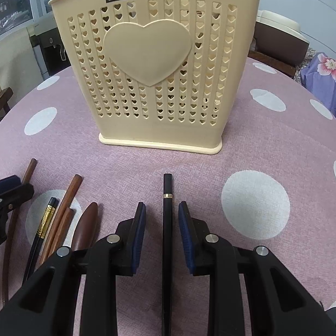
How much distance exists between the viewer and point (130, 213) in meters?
0.128

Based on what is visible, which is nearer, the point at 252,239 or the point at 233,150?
the point at 252,239

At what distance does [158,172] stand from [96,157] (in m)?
0.067

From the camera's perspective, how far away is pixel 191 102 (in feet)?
0.393

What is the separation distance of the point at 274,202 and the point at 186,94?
0.121 m

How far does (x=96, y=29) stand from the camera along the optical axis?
7.3cm

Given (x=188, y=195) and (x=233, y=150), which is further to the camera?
(x=233, y=150)

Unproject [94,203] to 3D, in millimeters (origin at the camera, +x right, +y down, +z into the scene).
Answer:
(-58, 28, 122)

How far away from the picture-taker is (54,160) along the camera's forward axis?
0.159m

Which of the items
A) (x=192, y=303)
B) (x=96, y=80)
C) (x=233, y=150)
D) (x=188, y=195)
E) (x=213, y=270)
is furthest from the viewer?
(x=233, y=150)

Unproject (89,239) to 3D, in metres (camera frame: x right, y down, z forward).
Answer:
(-0.058, 0.053, 0.107)

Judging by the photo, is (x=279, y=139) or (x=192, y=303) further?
(x=279, y=139)

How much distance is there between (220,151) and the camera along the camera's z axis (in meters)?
0.163

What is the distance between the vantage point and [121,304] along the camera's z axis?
0.278 ft

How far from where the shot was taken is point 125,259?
0.224ft

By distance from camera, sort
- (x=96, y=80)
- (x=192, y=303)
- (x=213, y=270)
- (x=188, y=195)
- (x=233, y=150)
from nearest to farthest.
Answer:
(x=213, y=270)
(x=192, y=303)
(x=96, y=80)
(x=188, y=195)
(x=233, y=150)

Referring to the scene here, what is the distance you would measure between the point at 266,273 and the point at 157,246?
0.079m

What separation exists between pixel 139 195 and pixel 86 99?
96 millimetres

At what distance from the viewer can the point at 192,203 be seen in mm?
132

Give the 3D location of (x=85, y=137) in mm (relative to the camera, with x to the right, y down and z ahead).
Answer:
(-97, -35, 178)

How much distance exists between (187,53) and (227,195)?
0.369 ft

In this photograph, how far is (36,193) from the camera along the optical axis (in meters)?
0.135

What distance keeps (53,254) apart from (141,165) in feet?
0.358
